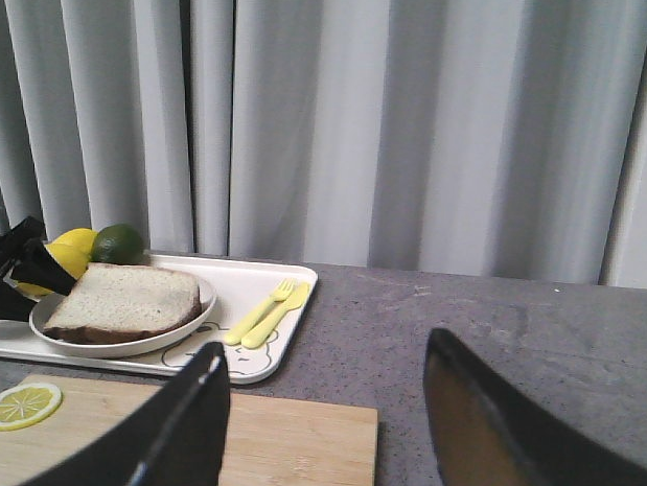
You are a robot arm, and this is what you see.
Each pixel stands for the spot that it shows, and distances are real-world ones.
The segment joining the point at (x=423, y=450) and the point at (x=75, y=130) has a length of 71 centimetres.
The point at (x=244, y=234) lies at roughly 80 centimetres from the camera.
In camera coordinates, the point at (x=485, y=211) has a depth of 73 centimetres.
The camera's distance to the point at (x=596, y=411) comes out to 47 centimetres.
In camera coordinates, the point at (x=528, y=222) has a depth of 75 centimetres.
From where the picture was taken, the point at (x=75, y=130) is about 82 centimetres away.
